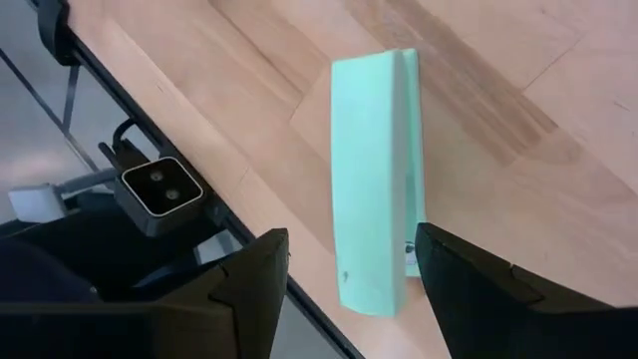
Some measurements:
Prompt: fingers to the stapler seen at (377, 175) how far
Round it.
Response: 3 cm in a straight line.

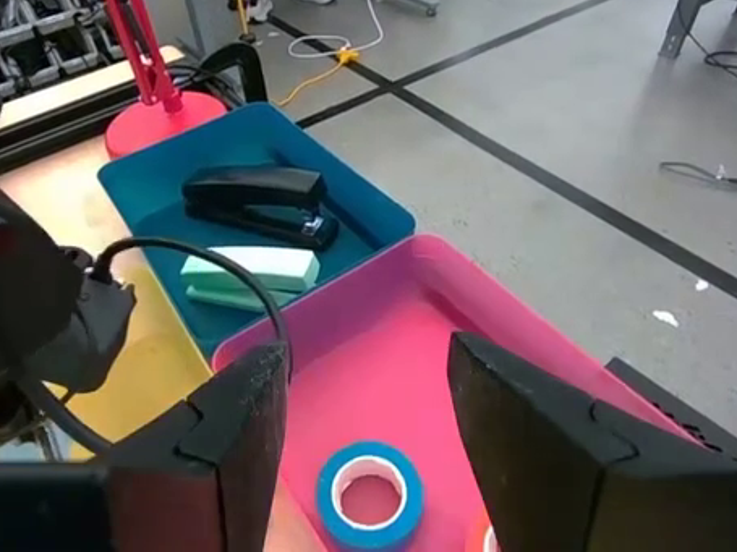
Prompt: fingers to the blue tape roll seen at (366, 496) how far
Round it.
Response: 25 cm in a straight line.

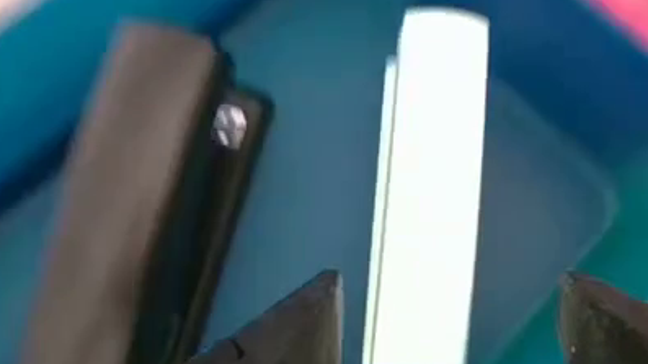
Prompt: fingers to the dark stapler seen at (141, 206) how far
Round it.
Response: 9 cm in a straight line.

